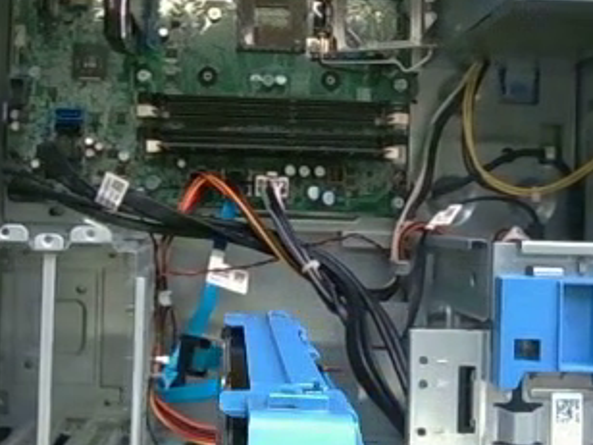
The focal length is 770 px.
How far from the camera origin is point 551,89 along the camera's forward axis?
48.8 cm

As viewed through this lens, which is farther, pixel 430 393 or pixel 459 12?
pixel 459 12

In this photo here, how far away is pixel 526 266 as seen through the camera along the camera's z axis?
1.082ft

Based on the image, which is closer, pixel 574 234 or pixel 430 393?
pixel 430 393

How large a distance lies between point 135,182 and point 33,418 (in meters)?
0.159

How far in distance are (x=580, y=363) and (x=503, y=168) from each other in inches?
7.20

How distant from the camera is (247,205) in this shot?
41.2 cm

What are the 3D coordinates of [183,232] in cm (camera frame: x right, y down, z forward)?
(-6.0, 0.5, 40.4)

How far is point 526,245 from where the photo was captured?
322mm

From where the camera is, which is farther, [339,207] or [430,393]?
[339,207]

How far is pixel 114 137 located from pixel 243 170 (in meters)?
0.080

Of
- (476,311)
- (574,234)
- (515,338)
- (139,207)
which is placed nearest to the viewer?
(515,338)

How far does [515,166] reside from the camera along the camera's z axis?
0.485 metres

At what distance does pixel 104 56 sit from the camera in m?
0.449

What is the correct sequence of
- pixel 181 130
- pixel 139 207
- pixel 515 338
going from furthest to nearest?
1. pixel 181 130
2. pixel 139 207
3. pixel 515 338

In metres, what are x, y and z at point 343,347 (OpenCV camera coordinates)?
(0.029, 0.078, 0.483)

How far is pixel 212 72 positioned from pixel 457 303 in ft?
0.662

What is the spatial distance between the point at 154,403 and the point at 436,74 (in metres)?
0.261

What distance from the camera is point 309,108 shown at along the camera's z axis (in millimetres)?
458

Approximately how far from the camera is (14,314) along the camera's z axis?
460 millimetres

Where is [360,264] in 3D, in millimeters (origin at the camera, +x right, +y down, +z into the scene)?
(39, 26, 474)

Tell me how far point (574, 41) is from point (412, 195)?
0.402 feet

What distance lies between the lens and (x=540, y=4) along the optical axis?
34.2cm
